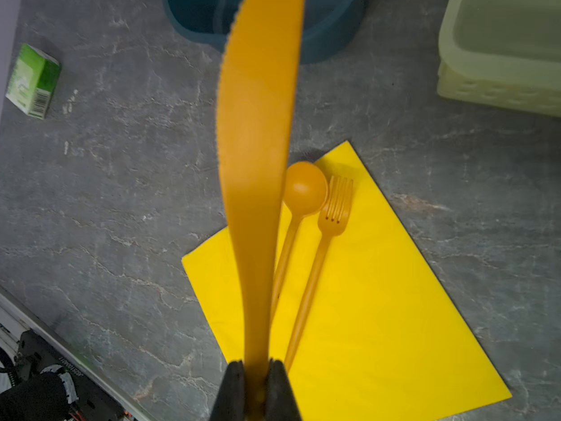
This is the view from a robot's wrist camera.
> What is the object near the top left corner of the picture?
A small green and white box
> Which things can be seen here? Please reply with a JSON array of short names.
["orange knife", "orange spoon", "orange fork", "yellow napkin", "teal container", "pale green basket", "small green and white box", "black gripper"]
> I'm trying to figure out if the short-tined fork located at (334, 207) or the knife located at (257, 132) is closer to the camera. Which?
the knife
> What's the spatial distance between the paper napkin located at (376, 319) and the spot at pixel (58, 242)? No need to be exact.
401 mm
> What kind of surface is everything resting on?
The things are on a grey, marble-patterned surface with pale veins.
